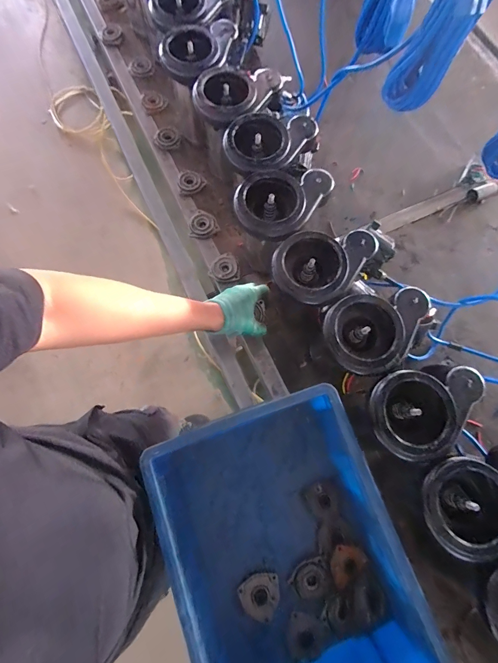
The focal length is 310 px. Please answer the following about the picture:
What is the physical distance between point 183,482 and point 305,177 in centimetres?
55.0

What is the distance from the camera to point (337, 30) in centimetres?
114.0

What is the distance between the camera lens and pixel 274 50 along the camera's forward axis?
87.2 cm

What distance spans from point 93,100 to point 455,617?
2.408m

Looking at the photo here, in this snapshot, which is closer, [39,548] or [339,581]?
[39,548]

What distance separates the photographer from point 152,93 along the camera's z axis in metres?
0.765

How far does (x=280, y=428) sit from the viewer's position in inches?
22.24

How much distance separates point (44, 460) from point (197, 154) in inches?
28.47

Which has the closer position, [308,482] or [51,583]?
[51,583]

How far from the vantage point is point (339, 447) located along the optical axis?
53.6cm

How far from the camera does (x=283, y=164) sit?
53.9 cm

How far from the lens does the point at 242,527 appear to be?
526mm

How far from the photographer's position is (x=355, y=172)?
29.09 inches

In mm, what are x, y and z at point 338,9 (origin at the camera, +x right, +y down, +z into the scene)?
(314, -1124, 1087)

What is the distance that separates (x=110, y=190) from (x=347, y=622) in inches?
79.31

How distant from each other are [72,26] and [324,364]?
1.162 metres

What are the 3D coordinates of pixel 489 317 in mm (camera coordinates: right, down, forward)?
(504, -28, 652)

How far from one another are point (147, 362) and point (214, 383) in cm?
32.6

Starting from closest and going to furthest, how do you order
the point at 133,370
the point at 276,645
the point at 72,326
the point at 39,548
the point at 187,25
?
1. the point at 39,548
2. the point at 72,326
3. the point at 276,645
4. the point at 187,25
5. the point at 133,370

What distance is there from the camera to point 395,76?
387mm

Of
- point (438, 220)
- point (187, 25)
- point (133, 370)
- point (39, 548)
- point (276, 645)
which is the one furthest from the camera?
point (133, 370)

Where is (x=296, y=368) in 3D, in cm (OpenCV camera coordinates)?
(9.3, 7.2, 61.3)

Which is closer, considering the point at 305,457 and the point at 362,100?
the point at 305,457
